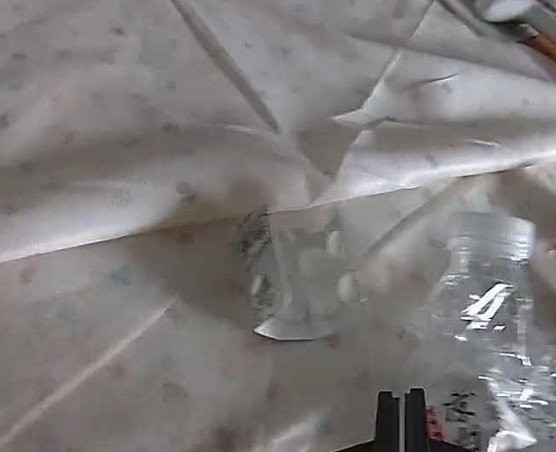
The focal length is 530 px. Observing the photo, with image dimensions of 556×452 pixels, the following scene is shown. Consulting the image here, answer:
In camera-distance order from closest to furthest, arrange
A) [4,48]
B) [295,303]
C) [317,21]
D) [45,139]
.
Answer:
[295,303] → [45,139] → [4,48] → [317,21]

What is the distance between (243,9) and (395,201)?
6.10 inches

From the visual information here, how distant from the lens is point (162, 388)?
15.2 cm

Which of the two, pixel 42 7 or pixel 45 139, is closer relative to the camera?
pixel 45 139

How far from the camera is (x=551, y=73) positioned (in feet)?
1.43

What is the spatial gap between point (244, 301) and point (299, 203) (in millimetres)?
50

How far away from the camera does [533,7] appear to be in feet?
1.47

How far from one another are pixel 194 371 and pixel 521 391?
11.0 centimetres

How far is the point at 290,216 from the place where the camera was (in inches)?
8.26

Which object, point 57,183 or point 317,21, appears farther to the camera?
point 317,21

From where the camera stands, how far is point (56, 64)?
0.728ft

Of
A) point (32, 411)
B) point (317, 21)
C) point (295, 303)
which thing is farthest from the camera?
point (317, 21)

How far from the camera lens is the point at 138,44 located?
250 millimetres

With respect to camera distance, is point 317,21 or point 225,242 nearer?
point 225,242

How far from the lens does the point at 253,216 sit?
0.619 ft

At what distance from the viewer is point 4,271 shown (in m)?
0.16

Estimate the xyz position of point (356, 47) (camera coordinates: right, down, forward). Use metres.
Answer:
(0.043, -0.108, 0.304)

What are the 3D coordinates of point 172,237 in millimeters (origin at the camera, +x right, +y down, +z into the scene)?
(-38, 4, 186)

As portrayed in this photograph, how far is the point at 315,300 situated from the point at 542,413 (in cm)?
9.0

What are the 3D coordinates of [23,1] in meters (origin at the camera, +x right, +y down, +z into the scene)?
(-0.143, -0.121, 0.245)

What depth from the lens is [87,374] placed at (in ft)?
0.48

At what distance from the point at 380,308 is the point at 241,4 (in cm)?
20.9

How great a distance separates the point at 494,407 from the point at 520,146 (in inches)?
7.43
